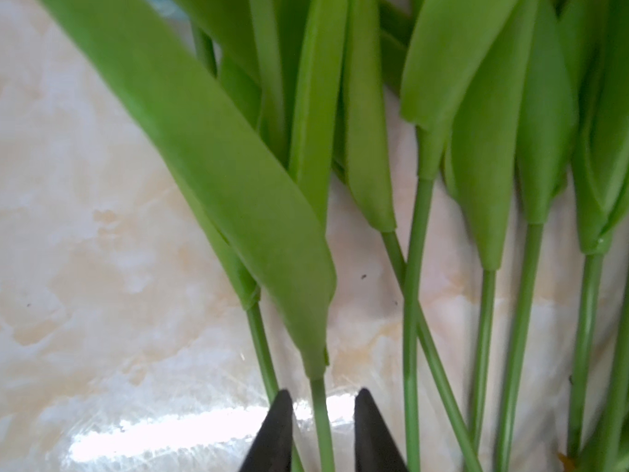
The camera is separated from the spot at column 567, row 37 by 9 cm.
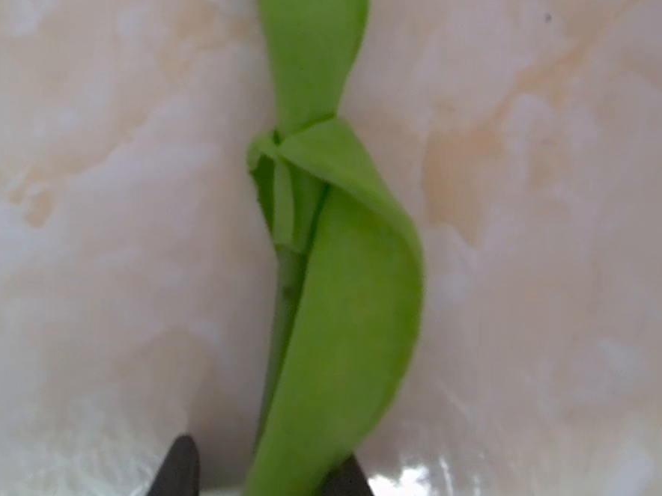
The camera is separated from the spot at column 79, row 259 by 9 cm.
